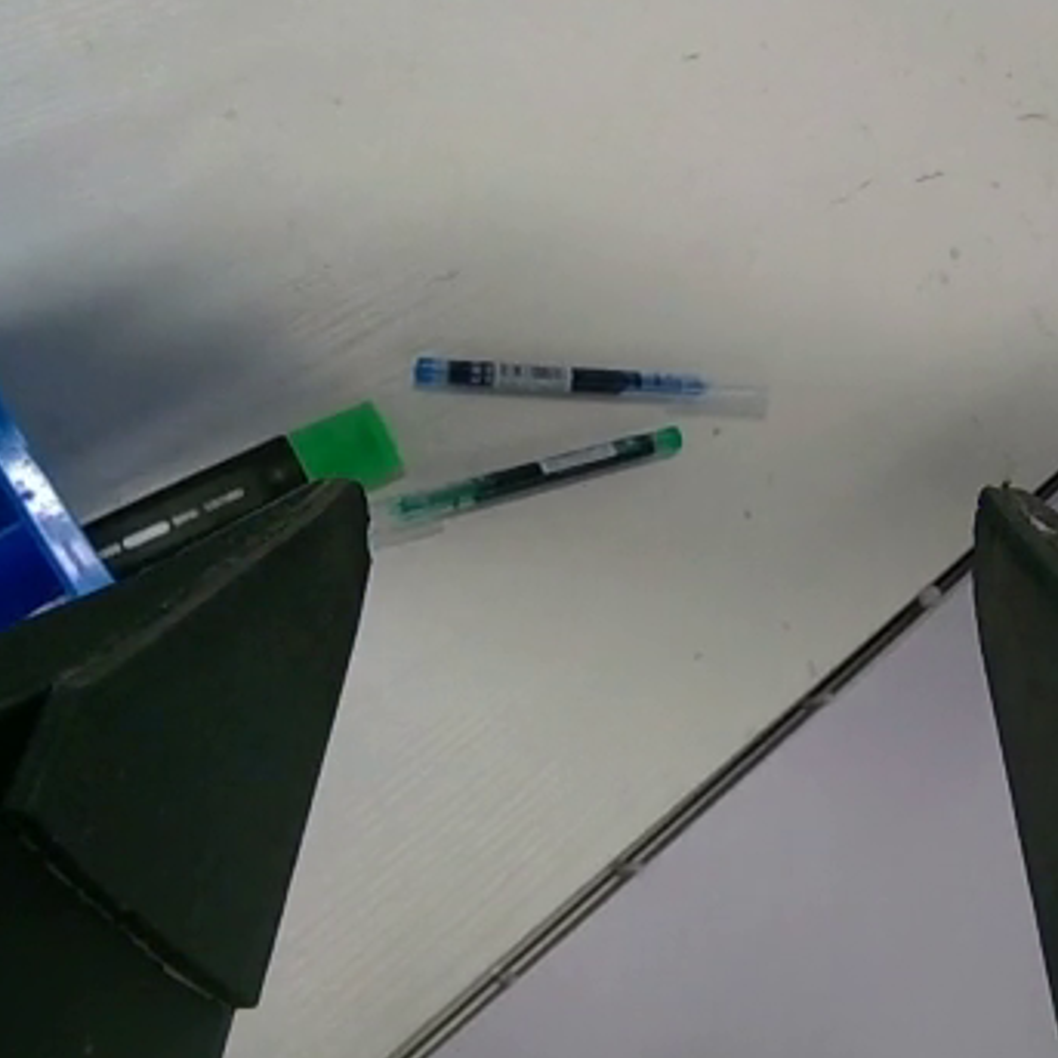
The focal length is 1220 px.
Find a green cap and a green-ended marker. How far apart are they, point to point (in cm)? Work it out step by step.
Green cap: at (350, 445), depth ≈ 41.6 cm
Green-ended marker: at (399, 513), depth ≈ 42.3 cm
Offset in the image plane ≈ 2.9 cm
Depth offset = 42.3 - 41.6 = 0.7 cm
Total distance = sqrt(offset in the image plane^2 + depth offset^2) = sqrt(2.9^2 + 0.7^2) = 3.0 cm
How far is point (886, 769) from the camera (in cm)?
46.1
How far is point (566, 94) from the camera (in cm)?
51.6
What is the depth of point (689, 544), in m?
0.47
